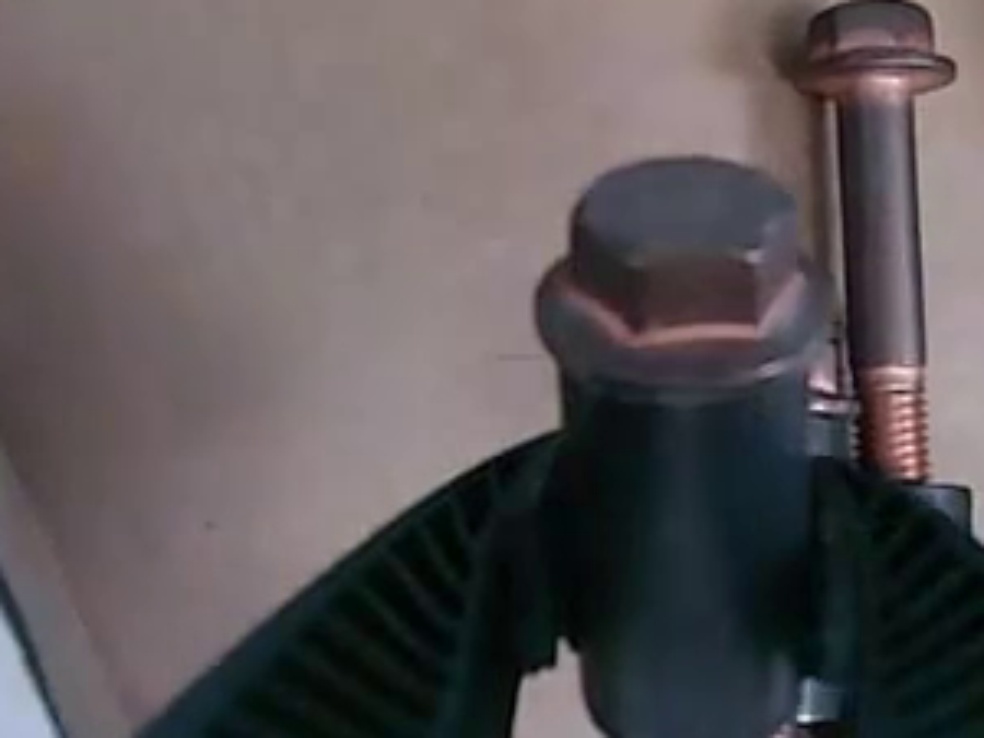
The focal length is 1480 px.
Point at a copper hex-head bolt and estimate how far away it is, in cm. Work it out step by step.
Pixel: (870, 57)
Endpoints: (855, 382), (880, 3)
Apparent size = sqrt((880 - 855)^2 + (382 - 3)^2) = 380 px
True size ≈ 4.9 cm
Distance = focal length * true size / apparent size = 1480 * 4.9 / 380 = 19.1 cm
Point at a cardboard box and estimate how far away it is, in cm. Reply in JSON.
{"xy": [221, 24], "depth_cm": 17.1}
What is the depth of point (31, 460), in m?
0.158
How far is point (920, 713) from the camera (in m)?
0.096
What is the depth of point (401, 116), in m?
0.179
